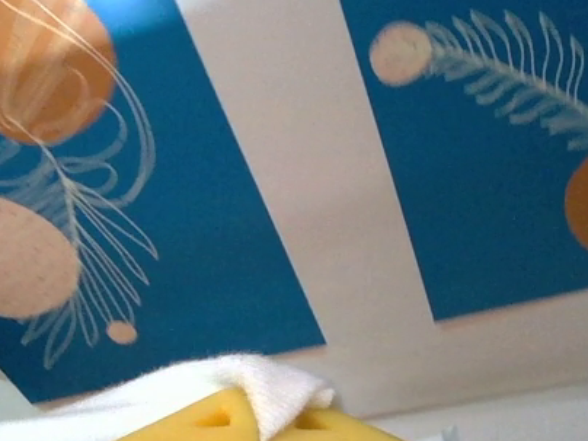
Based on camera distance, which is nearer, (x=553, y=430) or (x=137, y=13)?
(x=137, y=13)

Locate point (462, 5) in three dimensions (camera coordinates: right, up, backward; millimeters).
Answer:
(131, 168, -452)

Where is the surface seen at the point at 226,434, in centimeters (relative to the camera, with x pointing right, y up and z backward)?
(-0.9, -2.8, -7.5)

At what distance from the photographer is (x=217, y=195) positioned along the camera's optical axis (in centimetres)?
55.6

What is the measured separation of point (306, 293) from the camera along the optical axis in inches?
24.47

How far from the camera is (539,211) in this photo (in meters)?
0.556

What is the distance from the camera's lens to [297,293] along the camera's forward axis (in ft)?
2.041

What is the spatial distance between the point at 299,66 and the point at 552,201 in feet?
0.892

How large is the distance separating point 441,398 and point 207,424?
26.90 inches

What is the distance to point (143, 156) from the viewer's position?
534 millimetres

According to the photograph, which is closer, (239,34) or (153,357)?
(239,34)

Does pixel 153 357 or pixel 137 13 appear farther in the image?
pixel 153 357

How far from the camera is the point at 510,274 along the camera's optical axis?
1.965 ft

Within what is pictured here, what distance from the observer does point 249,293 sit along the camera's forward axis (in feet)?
2.048

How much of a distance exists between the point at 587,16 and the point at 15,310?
2.121 feet

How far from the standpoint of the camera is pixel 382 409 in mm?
724

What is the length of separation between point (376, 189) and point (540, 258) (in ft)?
0.612

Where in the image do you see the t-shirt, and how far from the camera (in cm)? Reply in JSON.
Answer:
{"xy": [268, 390], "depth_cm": 8.6}
